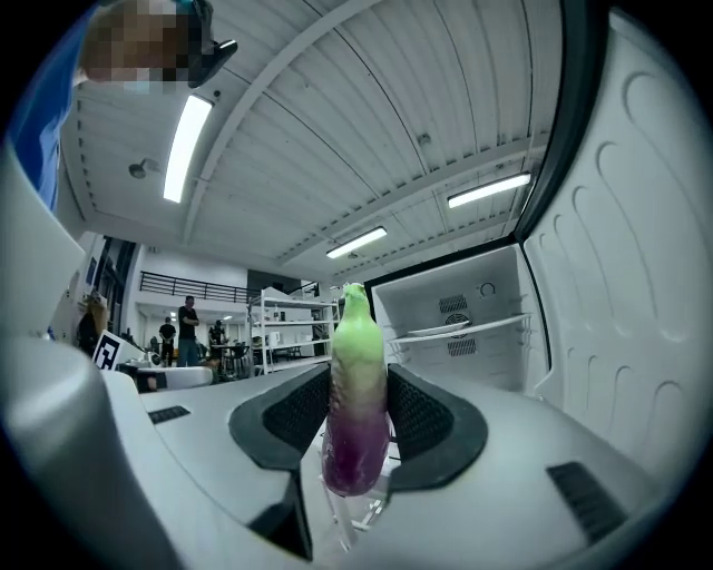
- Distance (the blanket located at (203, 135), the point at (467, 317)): Not in the image.
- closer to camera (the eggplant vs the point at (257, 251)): The eggplant.
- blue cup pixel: Not visible.
